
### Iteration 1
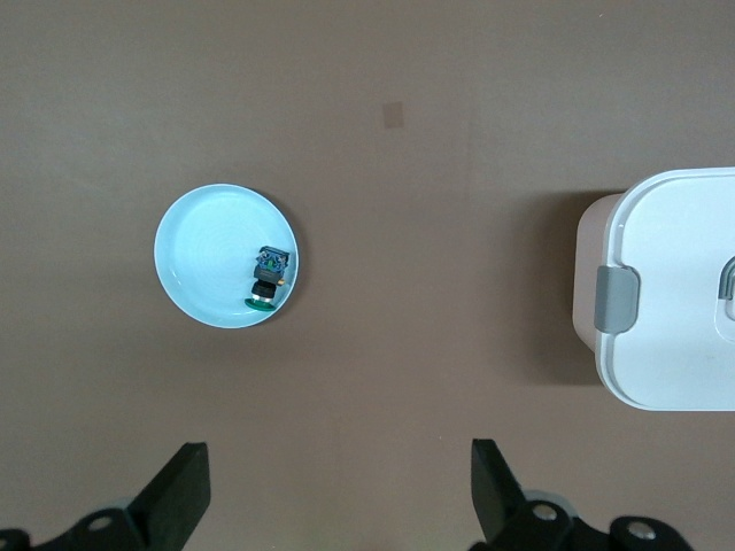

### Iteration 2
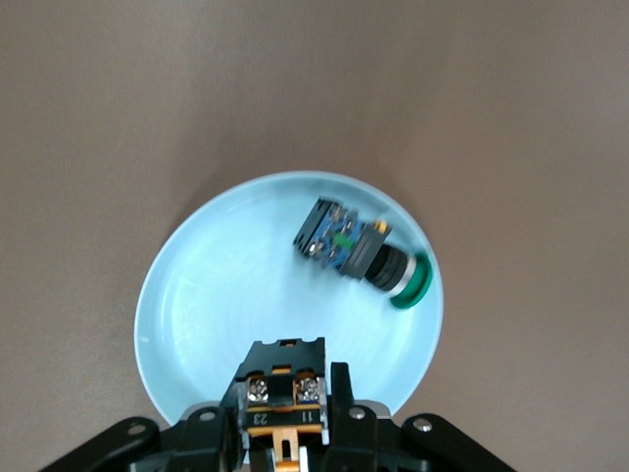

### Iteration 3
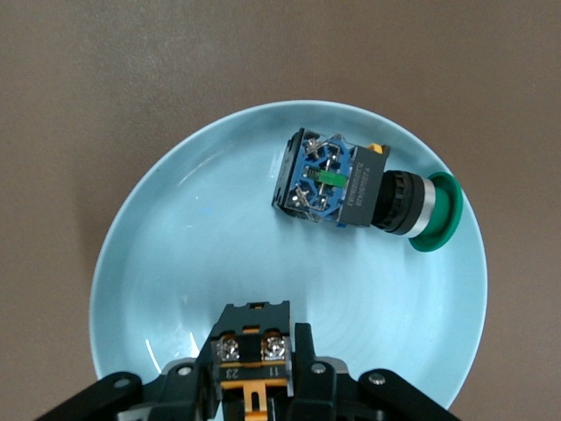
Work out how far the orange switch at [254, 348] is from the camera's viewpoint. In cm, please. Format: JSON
{"value_cm": 11.6}
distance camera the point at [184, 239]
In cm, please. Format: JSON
{"value_cm": 15.4}
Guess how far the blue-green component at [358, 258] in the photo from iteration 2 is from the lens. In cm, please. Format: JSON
{"value_cm": 20.7}
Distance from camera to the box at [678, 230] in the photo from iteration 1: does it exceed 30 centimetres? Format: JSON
{"value": true}
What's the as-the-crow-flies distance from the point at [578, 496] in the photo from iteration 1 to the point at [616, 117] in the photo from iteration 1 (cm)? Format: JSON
{"value_cm": 51.4}
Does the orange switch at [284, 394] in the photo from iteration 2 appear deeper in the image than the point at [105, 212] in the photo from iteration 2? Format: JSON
{"value": false}
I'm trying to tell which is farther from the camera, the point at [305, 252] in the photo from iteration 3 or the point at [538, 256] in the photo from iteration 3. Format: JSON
{"value": "point at [538, 256] in the photo from iteration 3"}
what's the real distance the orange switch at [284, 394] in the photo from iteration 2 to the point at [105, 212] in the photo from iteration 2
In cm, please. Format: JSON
{"value_cm": 14.9}
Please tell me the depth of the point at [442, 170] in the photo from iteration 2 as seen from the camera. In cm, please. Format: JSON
{"value_cm": 24.6}
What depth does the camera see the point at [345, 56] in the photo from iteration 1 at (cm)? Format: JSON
{"value_cm": 53.3}
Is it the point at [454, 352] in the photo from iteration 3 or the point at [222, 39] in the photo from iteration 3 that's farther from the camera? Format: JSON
{"value": "point at [454, 352] in the photo from iteration 3"}
